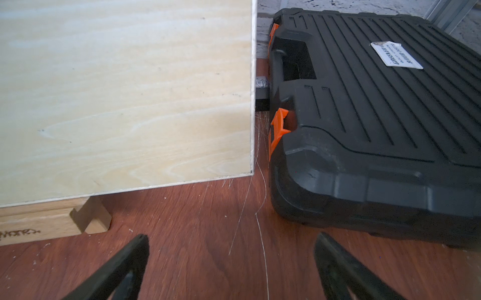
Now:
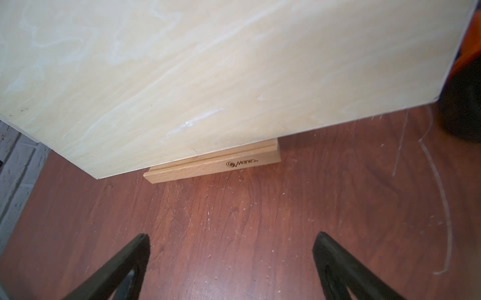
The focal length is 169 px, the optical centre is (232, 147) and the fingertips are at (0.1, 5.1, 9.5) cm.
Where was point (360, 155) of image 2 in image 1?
[203, 227]
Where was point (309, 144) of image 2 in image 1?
[155, 208]
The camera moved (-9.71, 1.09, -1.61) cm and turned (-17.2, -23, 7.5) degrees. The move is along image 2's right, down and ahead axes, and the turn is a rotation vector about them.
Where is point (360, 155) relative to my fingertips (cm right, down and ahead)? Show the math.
In image 1: (203, 227)
Lens distortion: small
Without the rotation = (203, 227) rotated by (17.2, 23, -7.5) degrees = (279, 170)
Shift in x = 279 − 360 = -81 px
Pixels from centre = 279 − 232 = 47 px
Depth = (focal length × move right − pixels from centre × move ahead) ÷ shift = (169 × (-9.71) − 47 × (-1.61)) ÷ (-81) = (-1640.99 − (-75.67)) ÷ (-81) = -1565.32 ÷ (-81) = 19.3 cm
Right of the camera = (x − centre x) × depth ÷ focal length = (360 − 232) × 19.3 ÷ 169 = 14.6 cm
Down from the camera = (y − centre y) × depth ÷ focal length = (155 − 147) × 19.3 ÷ 169 = 0.9 cm
Offset = (right, down, depth) − fingertips = (14.6, 0.9, 19.3) − (0.1, 5.1, 9.5) = (14.5, -4.2, 9.8) cm
Would the fingertips close on that exact spot? no
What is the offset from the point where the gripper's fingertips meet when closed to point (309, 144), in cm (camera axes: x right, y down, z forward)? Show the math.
In image 1: (155, 208)
Lens distortion: small
Without the rotation = (155, 208) rotated by (17.2, 23, -7.5) degrees = (234, 156)
Shift in x = 234 − 309 = -75 px
Pixels from centre = 234 − 232 = 2 px
Depth = (focal length × move right − pixels from centre × move ahead) ÷ shift = (169 × (-9.71) − 2 × (-1.61)) ÷ (-75) = (-1640.99 − (-3.22)) ÷ (-75) = -1637.77 ÷ (-75) = 21.8 cm
Right of the camera = (x − centre x) × depth ÷ focal length = (309 − 232) × 21.8 ÷ 169 = 9.9 cm
Down from the camera = (y − centre y) × depth ÷ focal length = (144 − 147) × 21.8 ÷ 169 = -0.4 cm
Offset = (right, down, depth) − fingertips = (9.9, -0.4, 21.8) − (0.1, 5.1, 9.5) = (9.8, -5.5, 12.3) cm
Would the fingertips close on that exact spot? no
